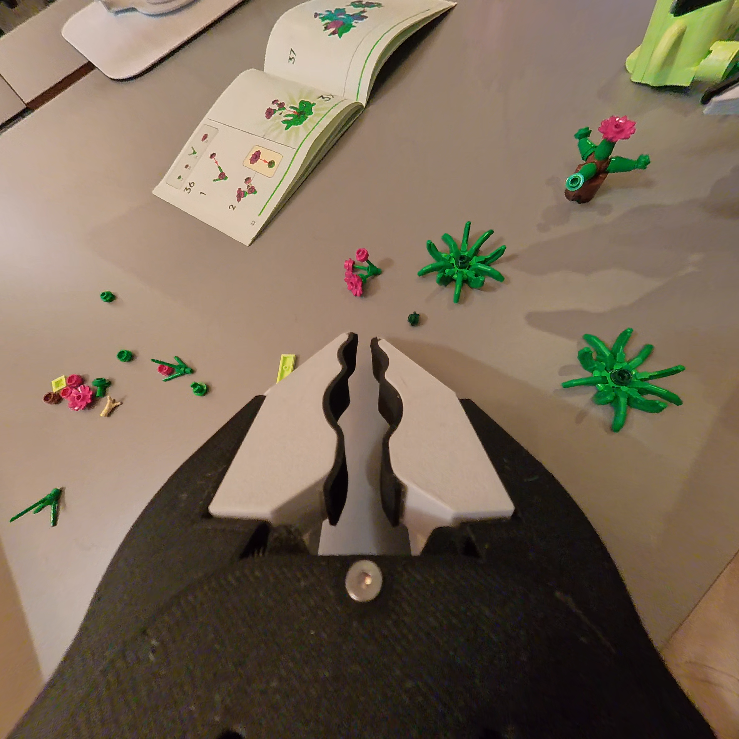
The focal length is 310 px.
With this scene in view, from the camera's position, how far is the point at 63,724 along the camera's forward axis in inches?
1.54

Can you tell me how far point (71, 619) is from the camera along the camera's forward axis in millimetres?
148

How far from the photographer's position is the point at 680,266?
0.16m

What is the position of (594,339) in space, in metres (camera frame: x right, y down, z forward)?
(0.106, -0.014, 0.146)

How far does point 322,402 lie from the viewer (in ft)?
0.30

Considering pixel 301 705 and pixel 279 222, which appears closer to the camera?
pixel 301 705

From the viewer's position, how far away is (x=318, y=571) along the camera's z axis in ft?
0.17

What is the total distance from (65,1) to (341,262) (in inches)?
20.44

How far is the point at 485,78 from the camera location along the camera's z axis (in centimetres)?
22.2

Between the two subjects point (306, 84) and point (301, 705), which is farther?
point (306, 84)

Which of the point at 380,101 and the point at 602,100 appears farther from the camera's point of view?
the point at 380,101

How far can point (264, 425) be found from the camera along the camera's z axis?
3.35 inches

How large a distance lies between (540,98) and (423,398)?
0.24 metres

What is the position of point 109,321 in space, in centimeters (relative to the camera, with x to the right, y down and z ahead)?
(-16.9, -3.1, 20.2)

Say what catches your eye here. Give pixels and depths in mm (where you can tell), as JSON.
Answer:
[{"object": "lime plate", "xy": [286, 366]}, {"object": "open instruction booklet", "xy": [304, 120], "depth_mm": 214}, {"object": "lime green build", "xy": [679, 48], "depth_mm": 176}, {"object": "dark green stud", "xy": [413, 318], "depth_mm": 164}, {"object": "green leafy plant", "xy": [462, 266], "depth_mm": 170}]

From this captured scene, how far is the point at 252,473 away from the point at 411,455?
38 millimetres

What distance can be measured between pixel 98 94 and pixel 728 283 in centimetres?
49.7

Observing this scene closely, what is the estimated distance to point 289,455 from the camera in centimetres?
7.6
